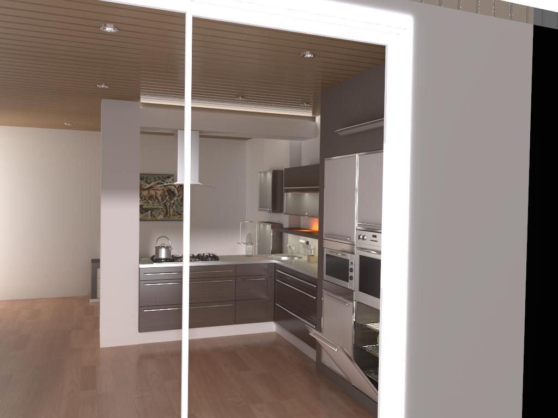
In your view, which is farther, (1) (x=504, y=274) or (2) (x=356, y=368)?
(2) (x=356, y=368)

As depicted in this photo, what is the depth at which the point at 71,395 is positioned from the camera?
158 inches

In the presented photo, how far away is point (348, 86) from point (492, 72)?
1.58 meters

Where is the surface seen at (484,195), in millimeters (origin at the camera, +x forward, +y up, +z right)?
(2711, 75, 1154)

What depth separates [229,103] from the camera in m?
5.36

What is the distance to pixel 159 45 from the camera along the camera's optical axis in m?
3.31

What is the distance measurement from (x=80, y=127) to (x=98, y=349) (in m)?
3.79

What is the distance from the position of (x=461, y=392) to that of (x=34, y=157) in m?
7.16

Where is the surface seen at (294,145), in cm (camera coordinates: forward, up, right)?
(656, 87, 21)

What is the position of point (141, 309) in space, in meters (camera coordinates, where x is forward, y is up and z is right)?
(5.33, -1.12, -1.51)

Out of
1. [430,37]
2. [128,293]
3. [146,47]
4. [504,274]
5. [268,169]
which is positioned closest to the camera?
[430,37]

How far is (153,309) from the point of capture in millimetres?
5354

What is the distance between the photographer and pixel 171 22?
2.86 m

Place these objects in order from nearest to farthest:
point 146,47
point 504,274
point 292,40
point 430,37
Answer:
point 430,37 → point 504,274 → point 292,40 → point 146,47

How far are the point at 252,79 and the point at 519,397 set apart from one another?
122 inches

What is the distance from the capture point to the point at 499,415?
110 inches

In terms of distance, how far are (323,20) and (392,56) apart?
429mm

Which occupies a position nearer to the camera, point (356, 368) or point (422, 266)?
point (422, 266)

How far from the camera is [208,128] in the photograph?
5.62 m

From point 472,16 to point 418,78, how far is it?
0.51 m

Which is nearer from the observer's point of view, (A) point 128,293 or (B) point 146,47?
(B) point 146,47

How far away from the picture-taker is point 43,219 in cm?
768

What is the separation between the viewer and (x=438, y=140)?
2.59m
